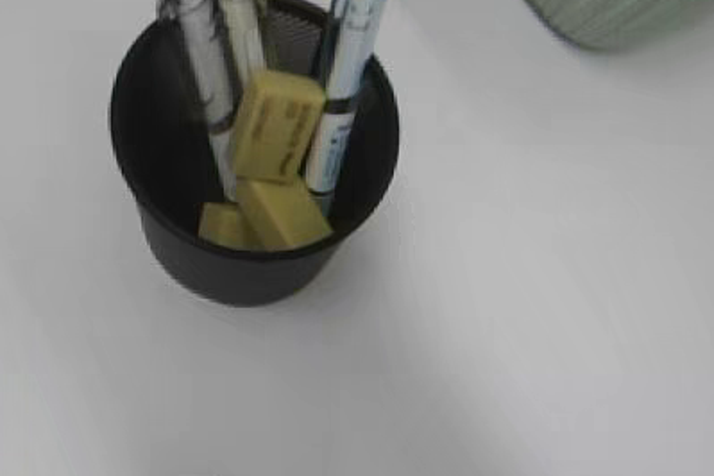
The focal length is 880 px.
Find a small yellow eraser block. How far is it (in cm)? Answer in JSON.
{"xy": [281, 104], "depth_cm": 26.0}
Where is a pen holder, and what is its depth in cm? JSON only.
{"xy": [158, 131], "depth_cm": 27.0}
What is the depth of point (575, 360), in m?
0.365
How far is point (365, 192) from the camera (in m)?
0.273
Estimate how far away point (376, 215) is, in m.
0.356
